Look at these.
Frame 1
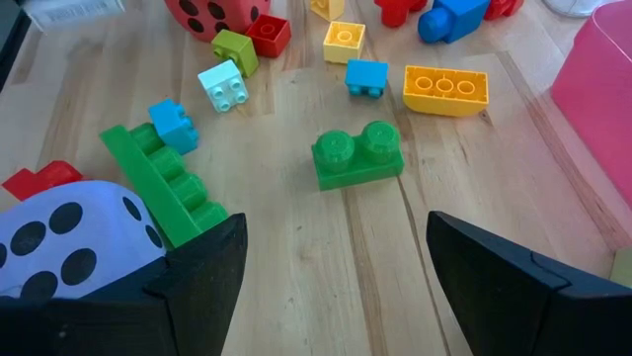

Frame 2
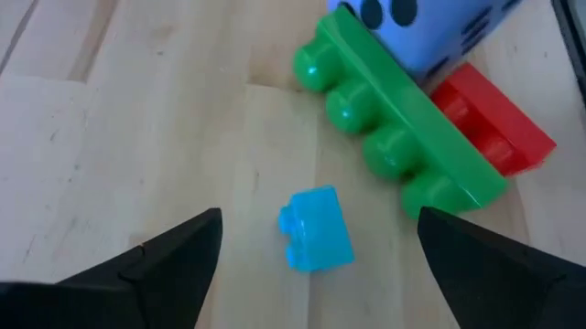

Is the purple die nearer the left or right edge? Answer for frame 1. left
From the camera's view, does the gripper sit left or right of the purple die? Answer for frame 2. left
